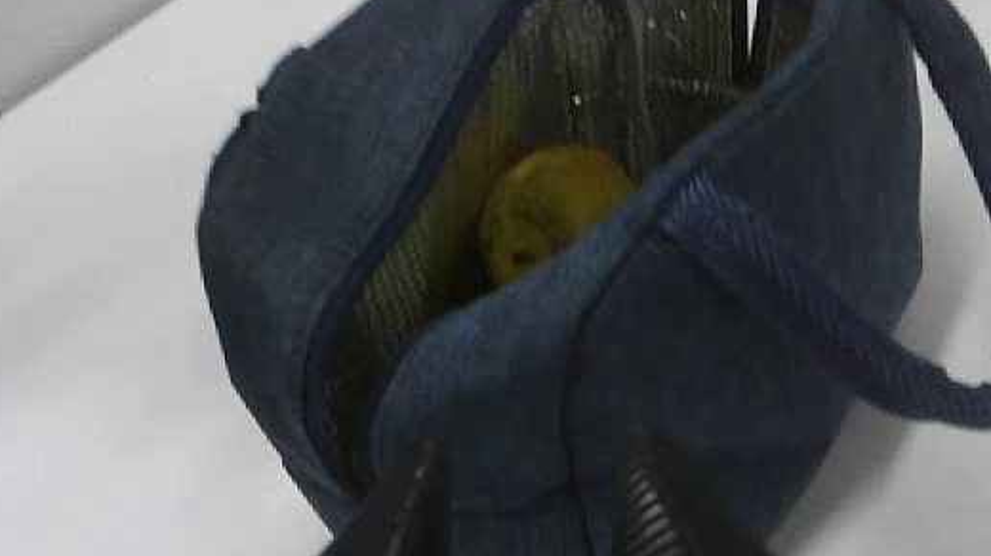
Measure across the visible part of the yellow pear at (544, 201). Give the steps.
Real span ≈ 6.0 cm
Edges: (482, 249), (608, 154)
Span in the image = sqrt((608 - 482)^2 + (249 - 154)^2) = 158 px
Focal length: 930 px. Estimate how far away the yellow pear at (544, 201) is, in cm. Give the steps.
Distance = focal length * real span / span in the image = 930 * 6.0 / 158 = 35.3 cm
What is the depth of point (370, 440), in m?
0.240
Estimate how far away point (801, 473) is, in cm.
28.6
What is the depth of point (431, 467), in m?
0.107
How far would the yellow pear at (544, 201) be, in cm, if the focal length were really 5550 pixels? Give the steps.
Distance = focal length * real span / span in the image = 5550 * 6.0 / 158 = 210.8 cm
